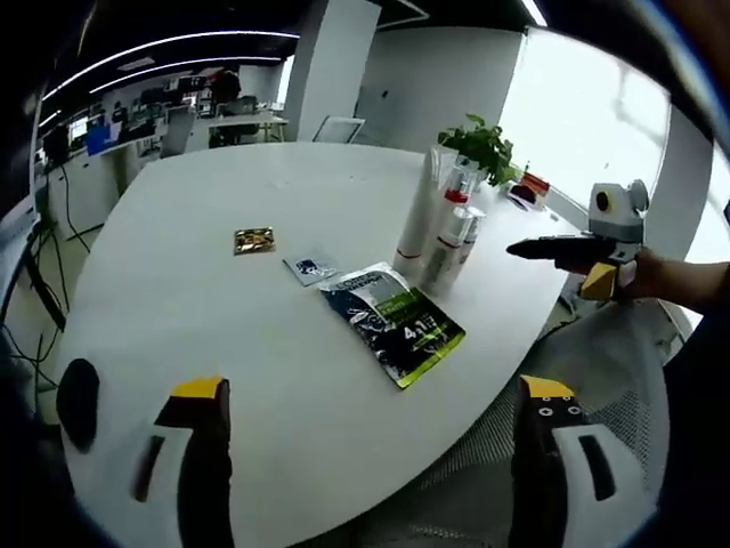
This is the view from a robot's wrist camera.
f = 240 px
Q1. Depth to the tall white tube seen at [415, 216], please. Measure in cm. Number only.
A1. 30.0

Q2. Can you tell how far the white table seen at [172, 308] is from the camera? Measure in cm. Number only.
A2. 21.2

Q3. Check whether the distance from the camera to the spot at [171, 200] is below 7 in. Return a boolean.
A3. false

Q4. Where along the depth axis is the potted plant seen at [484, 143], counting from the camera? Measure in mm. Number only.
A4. 848

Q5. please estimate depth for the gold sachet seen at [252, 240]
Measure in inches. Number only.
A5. 13.5

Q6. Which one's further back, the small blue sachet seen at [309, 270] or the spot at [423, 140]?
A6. spot at [423, 140]

